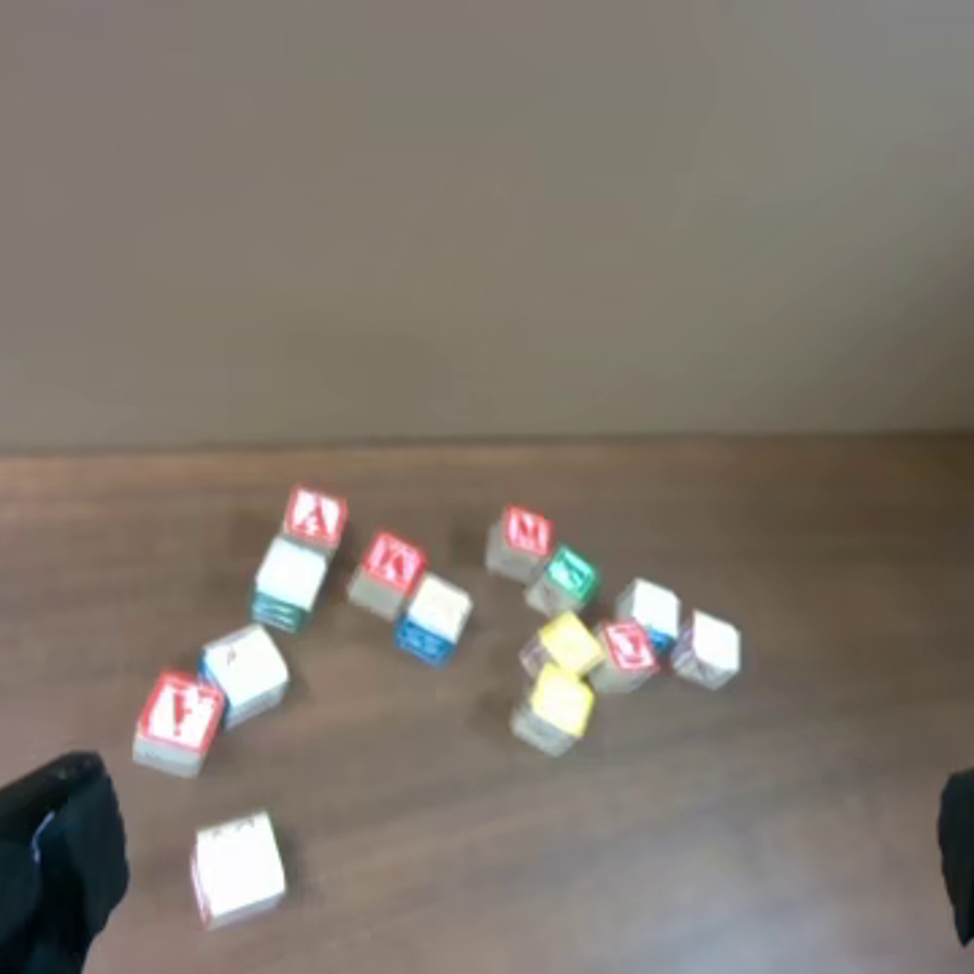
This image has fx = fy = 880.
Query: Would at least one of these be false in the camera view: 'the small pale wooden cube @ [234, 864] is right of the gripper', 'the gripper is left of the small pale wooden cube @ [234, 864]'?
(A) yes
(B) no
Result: (A) yes
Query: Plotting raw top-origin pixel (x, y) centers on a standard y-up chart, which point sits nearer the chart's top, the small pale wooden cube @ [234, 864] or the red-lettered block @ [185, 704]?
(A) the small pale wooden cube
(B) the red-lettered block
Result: (A) the small pale wooden cube
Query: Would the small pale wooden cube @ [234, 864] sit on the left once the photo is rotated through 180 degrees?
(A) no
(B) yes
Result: (A) no
